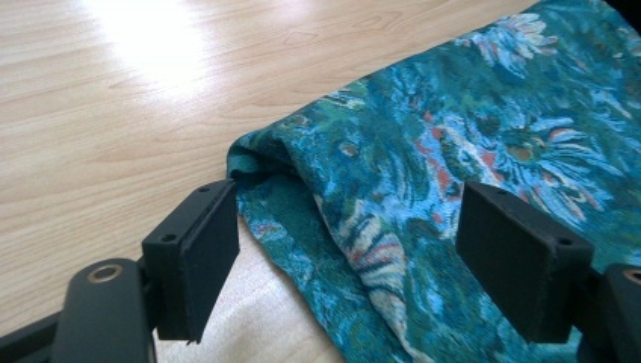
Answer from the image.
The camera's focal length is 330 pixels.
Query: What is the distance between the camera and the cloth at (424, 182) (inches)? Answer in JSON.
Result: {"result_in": 7.2}
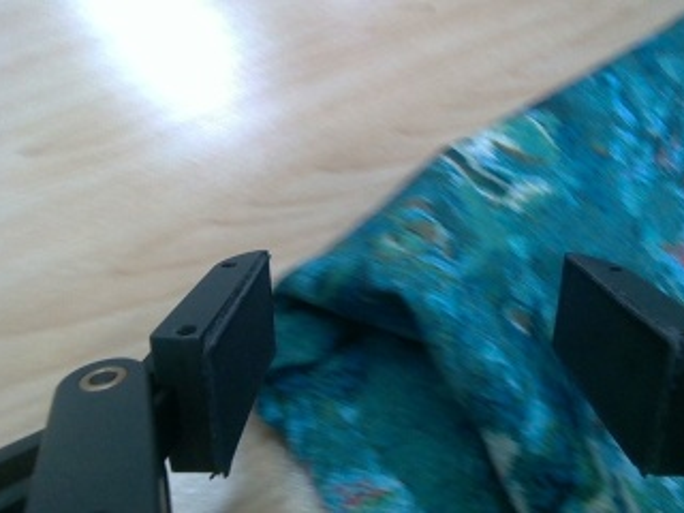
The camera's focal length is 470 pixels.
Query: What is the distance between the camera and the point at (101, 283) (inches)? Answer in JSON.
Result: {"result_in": 4.9}
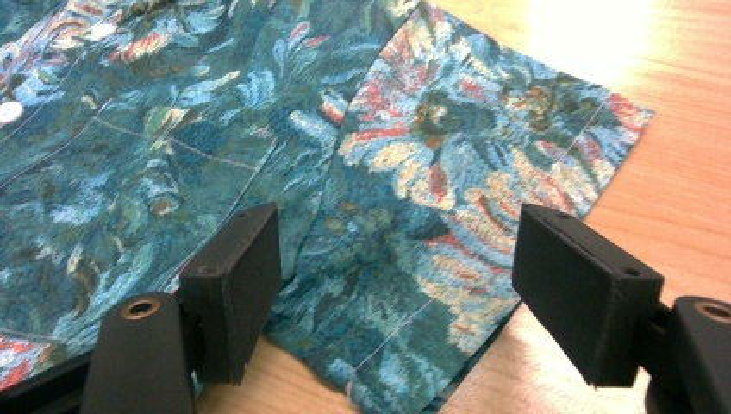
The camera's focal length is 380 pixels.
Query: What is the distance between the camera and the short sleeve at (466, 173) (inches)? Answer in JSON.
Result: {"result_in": 5.7}
